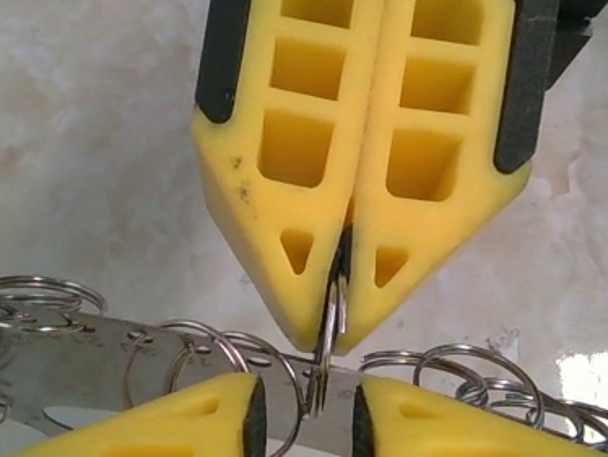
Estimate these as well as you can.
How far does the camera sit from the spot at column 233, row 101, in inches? 3.6 inches from the camera.
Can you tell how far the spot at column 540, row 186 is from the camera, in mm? Approximately 321 millimeters.
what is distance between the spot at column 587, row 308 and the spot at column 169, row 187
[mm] About 206 millimeters.
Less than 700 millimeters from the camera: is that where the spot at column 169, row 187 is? Yes.
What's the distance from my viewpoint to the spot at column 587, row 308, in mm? I'd estimate 283 millimeters.
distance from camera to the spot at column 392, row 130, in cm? Estimated at 9.3 centimeters.
